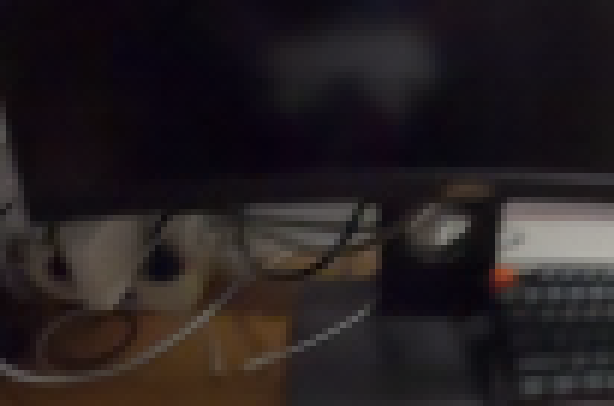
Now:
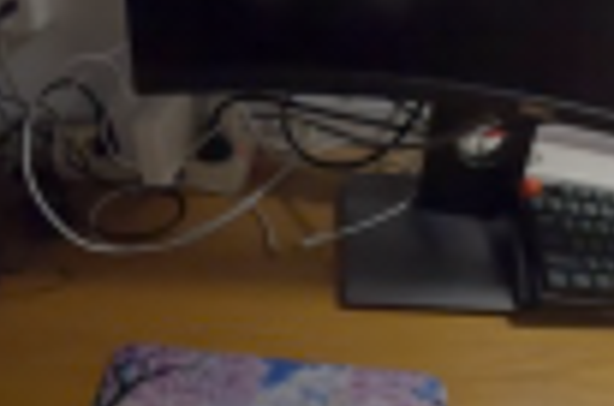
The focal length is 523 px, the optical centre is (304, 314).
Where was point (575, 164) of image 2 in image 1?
[561, 239]
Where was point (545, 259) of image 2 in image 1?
[517, 365]
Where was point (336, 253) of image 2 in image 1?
[284, 375]
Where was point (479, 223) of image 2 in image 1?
[451, 325]
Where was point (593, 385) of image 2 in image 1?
out of view
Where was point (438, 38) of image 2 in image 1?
[328, 119]
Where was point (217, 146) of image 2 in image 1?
[166, 263]
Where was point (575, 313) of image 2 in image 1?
out of view
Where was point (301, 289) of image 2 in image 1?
out of view
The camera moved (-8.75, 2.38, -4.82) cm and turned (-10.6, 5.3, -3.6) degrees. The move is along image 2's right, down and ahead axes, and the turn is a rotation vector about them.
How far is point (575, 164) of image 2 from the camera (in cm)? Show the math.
Match in image 1: (561, 239)
Lens distortion: too large to triangulate
Depth by eye: about 52.0 cm
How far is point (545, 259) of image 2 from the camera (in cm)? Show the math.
Match in image 1: (517, 365)
Lens distortion: too large to triangulate
Depth by eye: about 41.2 cm
